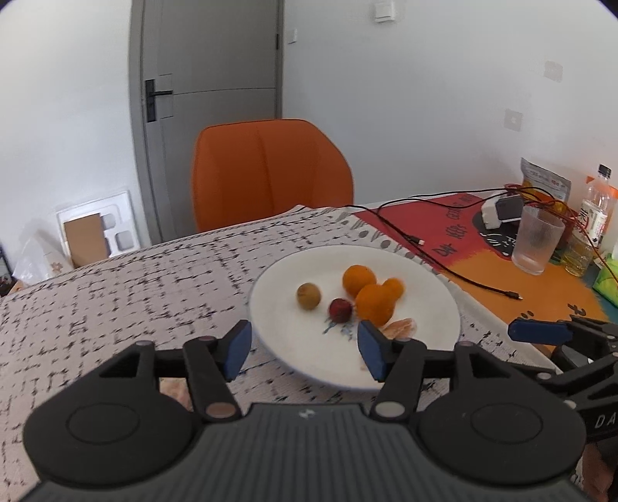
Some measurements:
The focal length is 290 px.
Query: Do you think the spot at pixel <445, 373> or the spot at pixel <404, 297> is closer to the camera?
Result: The spot at pixel <445, 373>.
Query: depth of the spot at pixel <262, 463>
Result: 0.043 m.
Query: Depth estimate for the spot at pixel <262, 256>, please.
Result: 0.390 m.
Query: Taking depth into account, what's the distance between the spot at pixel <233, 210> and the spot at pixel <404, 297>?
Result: 0.492 m.
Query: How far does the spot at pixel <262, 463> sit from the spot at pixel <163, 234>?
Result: 1.722 m.
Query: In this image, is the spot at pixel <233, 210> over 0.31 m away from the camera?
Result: Yes.
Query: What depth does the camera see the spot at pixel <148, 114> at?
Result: 1.200 m.
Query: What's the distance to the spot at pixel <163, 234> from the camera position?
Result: 1.542 m.
